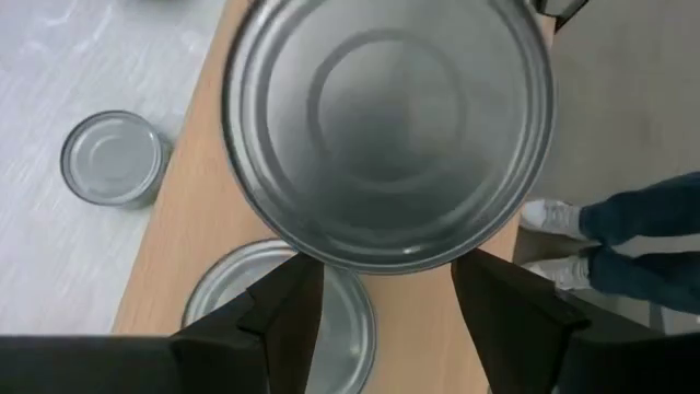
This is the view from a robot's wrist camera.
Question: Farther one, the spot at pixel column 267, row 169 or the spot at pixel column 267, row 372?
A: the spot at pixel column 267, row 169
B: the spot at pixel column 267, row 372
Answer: A

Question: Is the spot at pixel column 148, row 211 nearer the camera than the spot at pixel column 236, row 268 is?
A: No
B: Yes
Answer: A

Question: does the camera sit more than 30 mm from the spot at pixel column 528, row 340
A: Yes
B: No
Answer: A

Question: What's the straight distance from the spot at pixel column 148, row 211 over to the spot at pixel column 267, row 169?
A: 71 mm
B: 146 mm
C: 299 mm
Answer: C

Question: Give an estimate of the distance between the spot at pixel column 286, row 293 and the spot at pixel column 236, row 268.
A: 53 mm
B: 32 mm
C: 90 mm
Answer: C

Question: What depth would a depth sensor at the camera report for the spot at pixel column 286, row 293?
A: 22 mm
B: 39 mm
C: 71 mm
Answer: C

